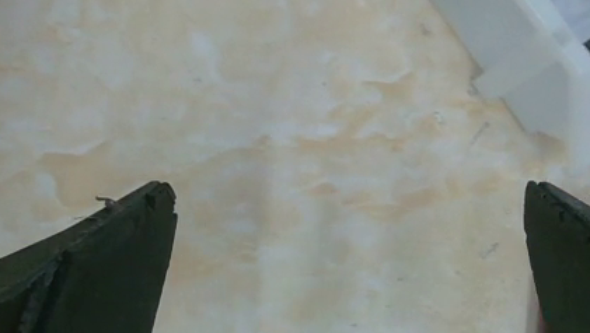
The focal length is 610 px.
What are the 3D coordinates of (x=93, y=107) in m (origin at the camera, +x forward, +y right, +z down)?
(0.281, -0.091, -0.027)

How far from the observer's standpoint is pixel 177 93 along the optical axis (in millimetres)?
286

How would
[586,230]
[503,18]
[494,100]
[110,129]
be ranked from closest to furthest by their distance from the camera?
[586,230] < [503,18] < [110,129] < [494,100]

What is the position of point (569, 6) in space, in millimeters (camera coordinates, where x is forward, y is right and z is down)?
(311, 149, -87)

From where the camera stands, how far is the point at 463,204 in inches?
11.44

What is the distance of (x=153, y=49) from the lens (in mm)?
288

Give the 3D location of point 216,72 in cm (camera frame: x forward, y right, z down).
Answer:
(28.9, -3.7, -4.5)

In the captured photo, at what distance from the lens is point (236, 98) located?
0.288 m

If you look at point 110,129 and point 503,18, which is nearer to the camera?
point 503,18

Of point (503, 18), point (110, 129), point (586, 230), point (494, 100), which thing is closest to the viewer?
point (586, 230)

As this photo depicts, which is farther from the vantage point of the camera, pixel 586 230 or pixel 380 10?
pixel 380 10

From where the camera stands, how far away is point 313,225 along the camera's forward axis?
282 millimetres

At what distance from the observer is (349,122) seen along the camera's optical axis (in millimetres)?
291

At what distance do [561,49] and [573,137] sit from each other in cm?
4.5

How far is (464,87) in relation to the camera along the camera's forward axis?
30.1 centimetres

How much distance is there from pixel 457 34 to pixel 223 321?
0.178 metres

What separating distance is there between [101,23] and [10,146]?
0.068 meters

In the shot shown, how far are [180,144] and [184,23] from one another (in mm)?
60

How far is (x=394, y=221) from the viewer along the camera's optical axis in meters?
0.286

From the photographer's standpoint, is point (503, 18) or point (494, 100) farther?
point (494, 100)

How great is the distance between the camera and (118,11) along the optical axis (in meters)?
0.290

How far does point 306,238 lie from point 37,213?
117mm

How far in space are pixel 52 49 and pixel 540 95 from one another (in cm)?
22.3
